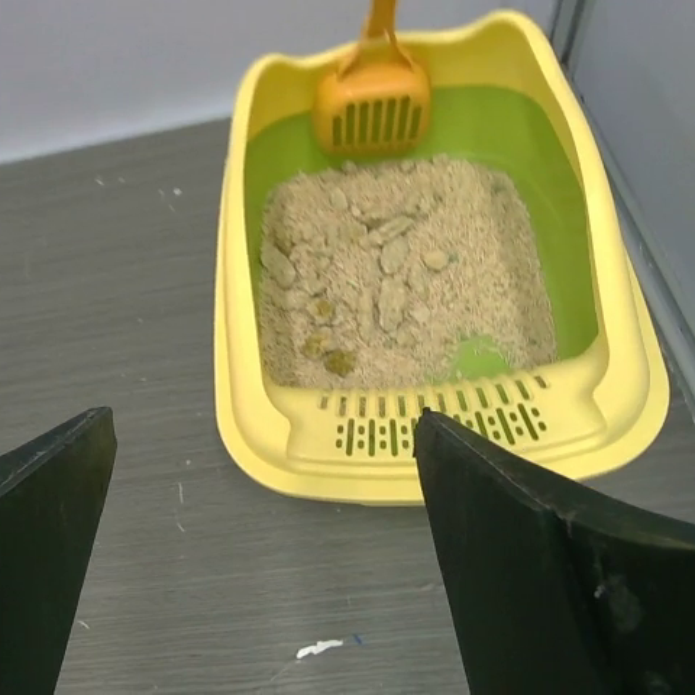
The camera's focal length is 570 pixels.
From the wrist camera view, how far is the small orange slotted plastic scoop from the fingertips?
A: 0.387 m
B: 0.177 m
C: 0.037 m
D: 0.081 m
A

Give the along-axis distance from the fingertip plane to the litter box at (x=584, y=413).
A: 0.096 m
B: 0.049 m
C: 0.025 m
A

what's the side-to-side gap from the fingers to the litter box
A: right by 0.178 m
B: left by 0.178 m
A

